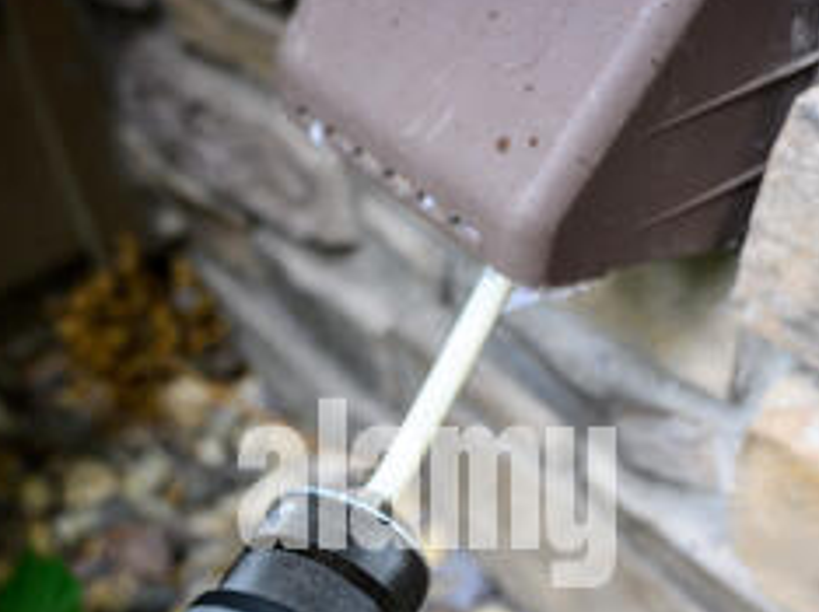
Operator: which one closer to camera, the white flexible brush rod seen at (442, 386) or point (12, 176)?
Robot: the white flexible brush rod seen at (442, 386)
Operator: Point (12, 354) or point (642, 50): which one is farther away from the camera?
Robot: point (12, 354)
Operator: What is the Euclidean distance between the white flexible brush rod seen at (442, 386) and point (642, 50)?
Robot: 109 mm
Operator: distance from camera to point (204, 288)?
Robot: 942 mm
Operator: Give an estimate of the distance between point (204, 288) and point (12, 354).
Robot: 109 mm
